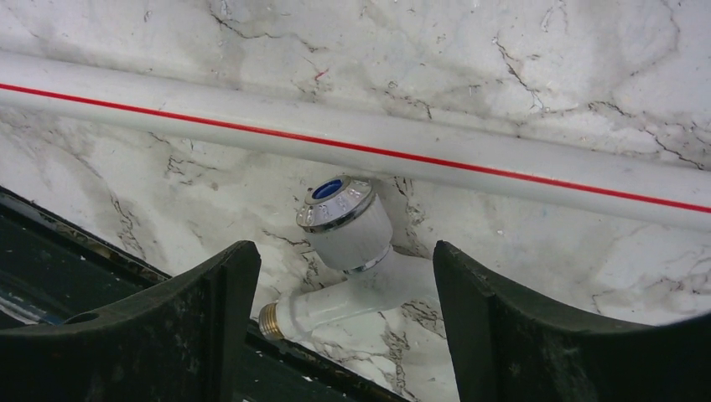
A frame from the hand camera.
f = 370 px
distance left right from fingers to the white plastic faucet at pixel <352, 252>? My estimate is 0.3 cm right.
